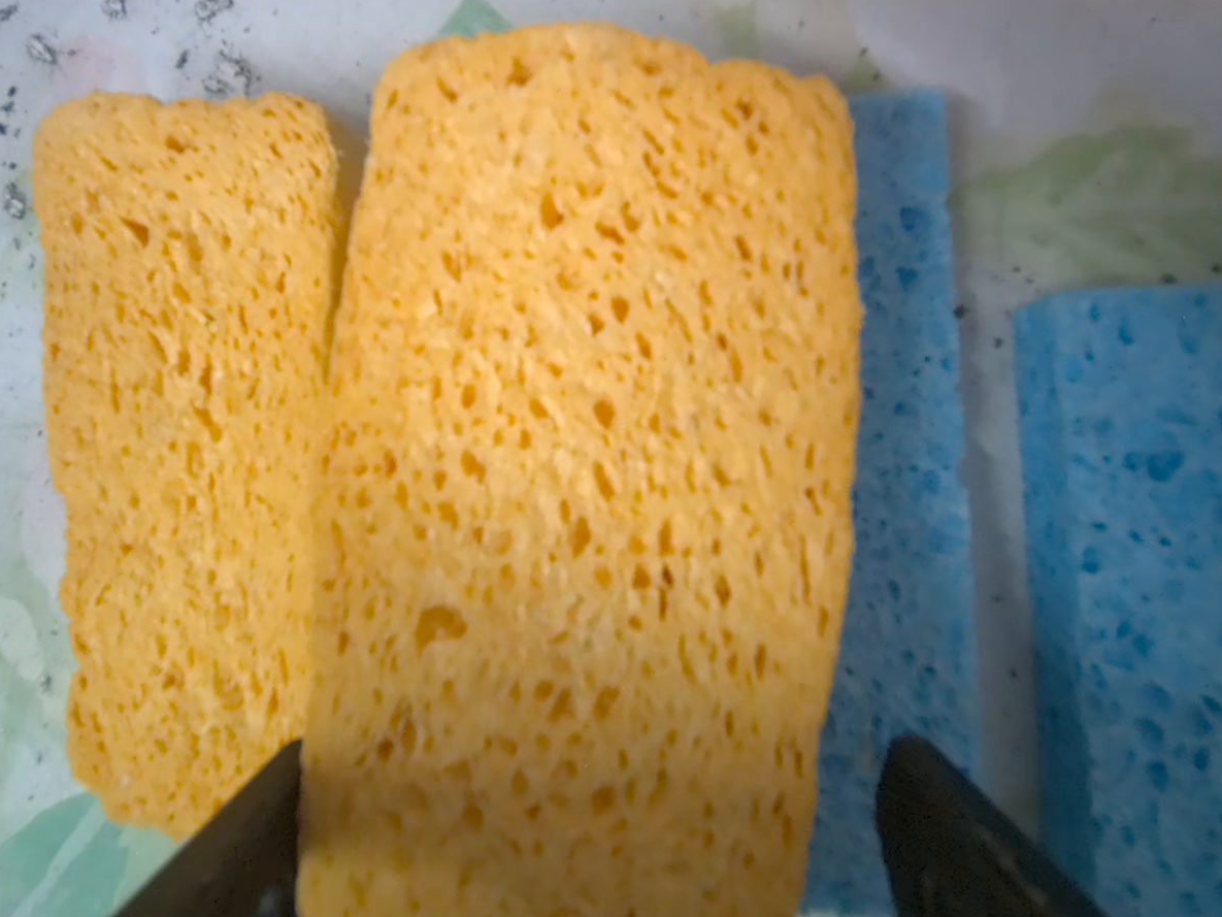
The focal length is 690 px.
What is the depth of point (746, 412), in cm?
8.0
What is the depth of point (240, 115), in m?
0.110
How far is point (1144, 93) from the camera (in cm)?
11.8
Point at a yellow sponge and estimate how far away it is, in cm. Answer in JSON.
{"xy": [592, 454], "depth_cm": 8.2}
